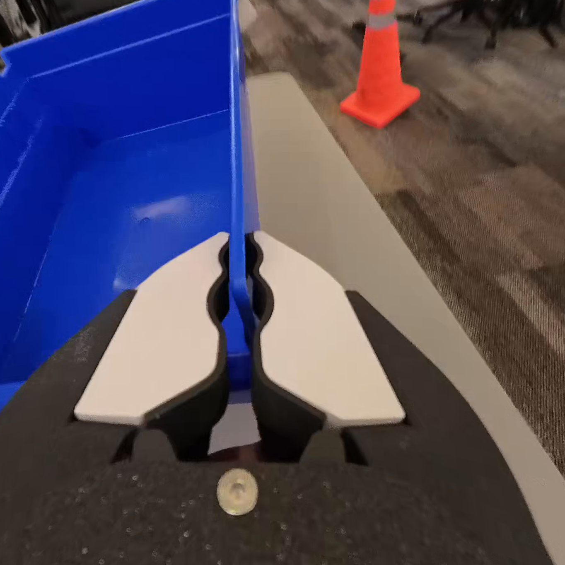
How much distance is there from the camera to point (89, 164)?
0.306 meters

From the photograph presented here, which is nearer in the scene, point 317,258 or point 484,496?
point 484,496

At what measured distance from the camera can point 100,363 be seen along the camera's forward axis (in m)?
0.070

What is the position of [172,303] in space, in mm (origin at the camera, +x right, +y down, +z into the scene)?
(-30, 6, 87)

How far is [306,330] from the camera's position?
0.276 feet

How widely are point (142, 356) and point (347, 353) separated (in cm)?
4.6

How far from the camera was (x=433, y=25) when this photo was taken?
2329 millimetres

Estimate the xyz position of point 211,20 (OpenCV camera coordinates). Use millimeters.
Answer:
(-58, -212, 252)

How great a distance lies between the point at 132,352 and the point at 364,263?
0.294 m

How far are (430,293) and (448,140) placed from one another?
65.19 inches

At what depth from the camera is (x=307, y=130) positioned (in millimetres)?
490

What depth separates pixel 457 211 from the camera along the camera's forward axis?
1388mm

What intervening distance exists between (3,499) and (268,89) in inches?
25.59

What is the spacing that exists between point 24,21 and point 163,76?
2507 mm

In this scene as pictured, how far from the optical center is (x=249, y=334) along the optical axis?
122mm

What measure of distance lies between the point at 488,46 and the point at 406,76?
2.074ft

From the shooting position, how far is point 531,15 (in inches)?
94.09

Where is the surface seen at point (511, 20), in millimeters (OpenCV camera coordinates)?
(1589, -1846, 2440)

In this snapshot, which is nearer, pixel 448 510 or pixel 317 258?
pixel 448 510

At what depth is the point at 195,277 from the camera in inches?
3.80
